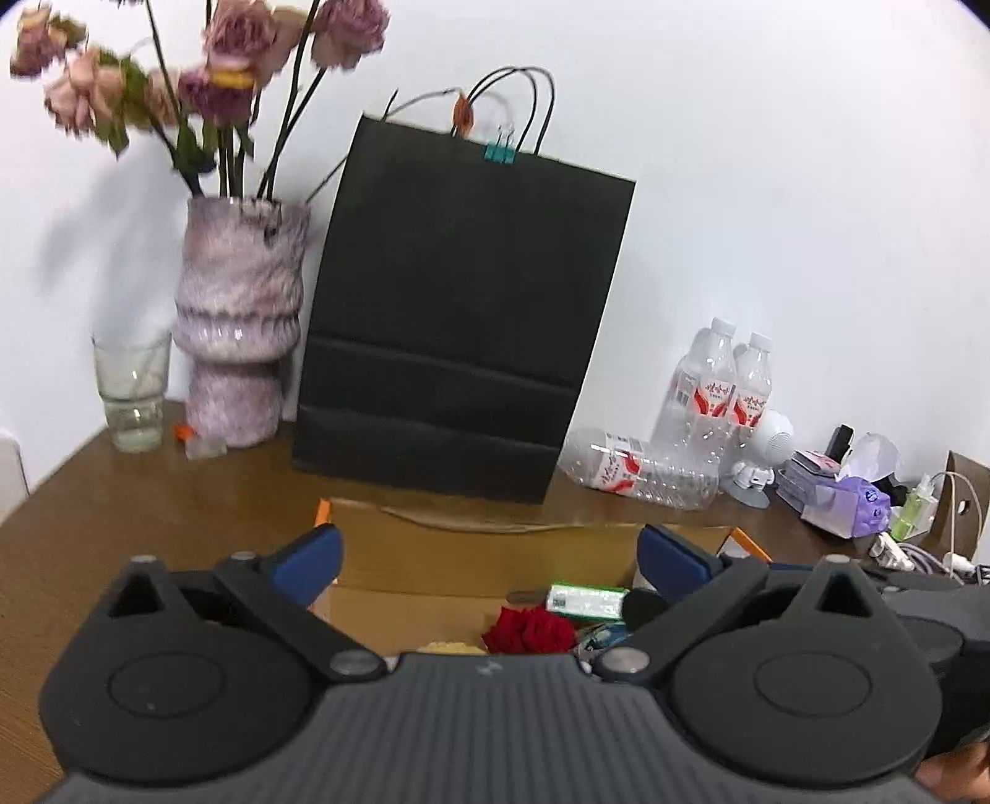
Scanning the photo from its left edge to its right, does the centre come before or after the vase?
After
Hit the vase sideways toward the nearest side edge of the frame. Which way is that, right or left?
Left
